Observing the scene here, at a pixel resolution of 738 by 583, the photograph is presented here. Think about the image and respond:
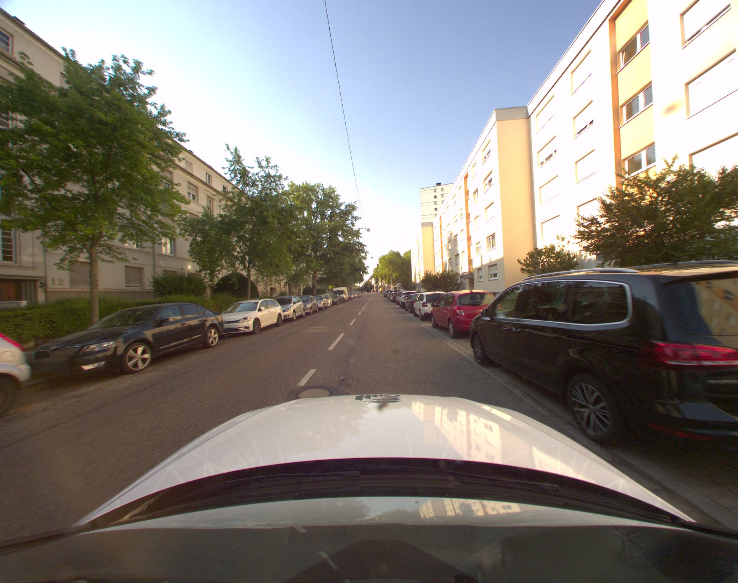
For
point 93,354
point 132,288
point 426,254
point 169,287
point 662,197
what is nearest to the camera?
point 93,354

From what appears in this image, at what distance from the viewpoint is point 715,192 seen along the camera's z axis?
7.34 metres

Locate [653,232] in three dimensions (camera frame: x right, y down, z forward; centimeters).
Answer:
(805, -163, 795)

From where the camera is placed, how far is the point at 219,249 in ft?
65.0

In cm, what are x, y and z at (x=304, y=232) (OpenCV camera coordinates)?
(-570, -465, 2267)

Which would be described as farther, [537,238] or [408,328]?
[537,238]

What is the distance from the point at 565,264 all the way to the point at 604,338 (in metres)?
16.8

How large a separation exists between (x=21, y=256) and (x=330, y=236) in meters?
29.7

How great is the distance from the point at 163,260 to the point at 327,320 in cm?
1776

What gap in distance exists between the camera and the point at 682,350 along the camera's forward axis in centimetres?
213

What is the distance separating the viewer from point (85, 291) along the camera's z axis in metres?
17.4

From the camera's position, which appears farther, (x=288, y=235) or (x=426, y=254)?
(x=426, y=254)

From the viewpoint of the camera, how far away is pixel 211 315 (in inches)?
351

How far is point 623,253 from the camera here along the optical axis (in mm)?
8914

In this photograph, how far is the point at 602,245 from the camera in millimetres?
8891

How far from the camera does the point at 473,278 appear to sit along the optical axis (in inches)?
1310

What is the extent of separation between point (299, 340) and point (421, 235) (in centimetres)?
5454

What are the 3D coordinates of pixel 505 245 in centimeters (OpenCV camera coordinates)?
(1083, -363, 2269)

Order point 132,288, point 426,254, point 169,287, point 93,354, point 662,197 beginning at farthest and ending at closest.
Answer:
point 426,254
point 132,288
point 169,287
point 662,197
point 93,354

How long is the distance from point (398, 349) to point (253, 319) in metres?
6.69

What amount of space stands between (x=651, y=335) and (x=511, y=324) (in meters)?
2.04

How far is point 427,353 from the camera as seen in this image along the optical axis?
697 cm

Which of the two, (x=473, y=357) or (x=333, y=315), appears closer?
(x=473, y=357)
